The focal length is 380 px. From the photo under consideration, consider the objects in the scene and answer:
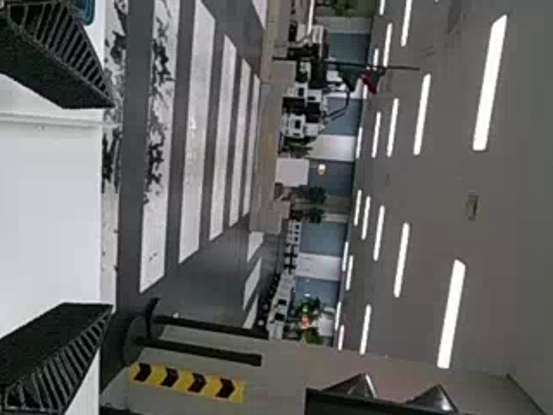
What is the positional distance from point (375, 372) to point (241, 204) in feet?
11.44

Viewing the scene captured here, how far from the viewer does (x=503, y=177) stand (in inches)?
132.65

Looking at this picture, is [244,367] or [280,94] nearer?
[244,367]

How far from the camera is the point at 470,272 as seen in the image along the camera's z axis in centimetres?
378.5

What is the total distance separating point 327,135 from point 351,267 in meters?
5.07

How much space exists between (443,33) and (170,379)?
18.788 ft

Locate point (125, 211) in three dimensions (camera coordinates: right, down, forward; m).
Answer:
(-0.919, 0.026, 2.209)

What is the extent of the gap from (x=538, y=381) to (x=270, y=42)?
563.2 cm

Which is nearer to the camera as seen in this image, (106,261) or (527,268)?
(106,261)

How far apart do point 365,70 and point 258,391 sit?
17.333 ft

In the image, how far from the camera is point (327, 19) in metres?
13.80

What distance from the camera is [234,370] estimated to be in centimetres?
259.6

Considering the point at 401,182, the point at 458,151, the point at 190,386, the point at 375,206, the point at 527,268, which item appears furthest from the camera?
the point at 375,206

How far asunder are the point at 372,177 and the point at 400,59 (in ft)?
10.21

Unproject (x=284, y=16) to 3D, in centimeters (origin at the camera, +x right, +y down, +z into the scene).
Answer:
(14.5, -384.6, 751.4)

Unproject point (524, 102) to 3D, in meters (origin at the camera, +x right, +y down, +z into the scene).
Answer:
(2.003, -0.851, 3.177)

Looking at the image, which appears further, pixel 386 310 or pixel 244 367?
pixel 386 310

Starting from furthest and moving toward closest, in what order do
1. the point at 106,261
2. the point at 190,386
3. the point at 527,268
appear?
1. the point at 527,268
2. the point at 190,386
3. the point at 106,261

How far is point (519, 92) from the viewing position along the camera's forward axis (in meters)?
3.28

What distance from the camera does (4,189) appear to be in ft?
1.38

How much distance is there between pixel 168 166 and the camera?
2798 mm

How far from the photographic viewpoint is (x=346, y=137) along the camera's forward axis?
14190 mm

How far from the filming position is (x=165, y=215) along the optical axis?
282.4 centimetres
